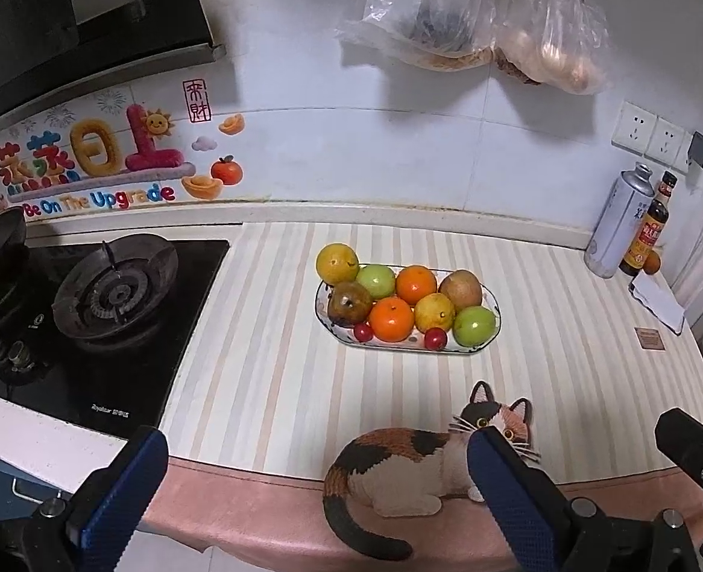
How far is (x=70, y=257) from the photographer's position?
2.146 ft

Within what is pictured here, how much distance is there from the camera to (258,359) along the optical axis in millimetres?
498

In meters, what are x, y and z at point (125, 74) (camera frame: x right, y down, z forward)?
(-0.322, -0.327, 0.408)

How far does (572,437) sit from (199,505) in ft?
1.63

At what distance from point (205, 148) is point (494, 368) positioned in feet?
2.00

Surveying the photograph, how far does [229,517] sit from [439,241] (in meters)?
0.58

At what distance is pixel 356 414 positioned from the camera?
445 mm

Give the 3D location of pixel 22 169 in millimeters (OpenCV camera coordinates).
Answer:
(-777, -312, 595)

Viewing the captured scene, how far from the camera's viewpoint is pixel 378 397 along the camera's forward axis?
464mm

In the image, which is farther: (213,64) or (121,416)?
(213,64)

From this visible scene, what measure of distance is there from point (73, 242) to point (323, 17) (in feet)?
2.40

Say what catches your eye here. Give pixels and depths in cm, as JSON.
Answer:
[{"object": "oval patterned plate", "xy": [486, 344], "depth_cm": 50.9}, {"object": "brown pear", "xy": [348, 301], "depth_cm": 48.9}, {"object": "black gas hob", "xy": [114, 297], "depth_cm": 54.8}]

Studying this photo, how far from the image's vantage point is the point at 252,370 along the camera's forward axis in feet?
1.59

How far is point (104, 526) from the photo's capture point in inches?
2.27

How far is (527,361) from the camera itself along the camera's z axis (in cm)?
50.4

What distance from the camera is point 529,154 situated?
581 millimetres

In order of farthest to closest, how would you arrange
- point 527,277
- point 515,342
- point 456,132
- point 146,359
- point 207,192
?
point 207,192 > point 527,277 > point 456,132 > point 515,342 > point 146,359

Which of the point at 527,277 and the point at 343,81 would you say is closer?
the point at 343,81
